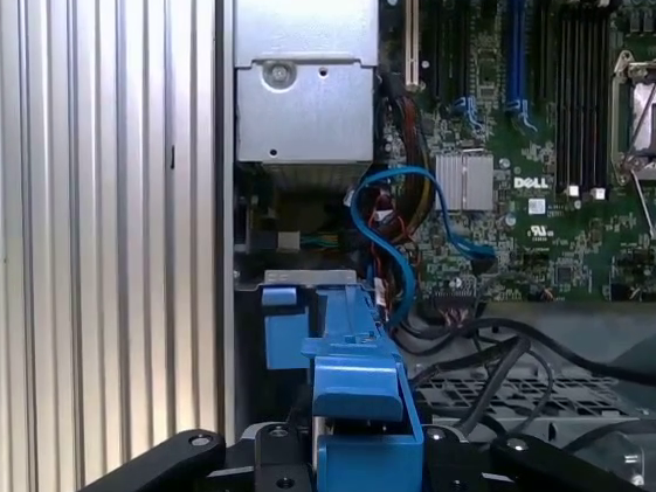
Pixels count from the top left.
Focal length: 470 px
Is it the spot at x=441, y=237 or the carrier at x=363, y=444 that's farther from the camera?
The spot at x=441, y=237
In terms of depth, which comes first from the camera: the spot at x=349, y=293 or the spot at x=157, y=137?
The spot at x=349, y=293
From the camera's point of view, how much farther is the spot at x=139, y=327 than the spot at x=295, y=25, in cm?
About 15.3 centimeters
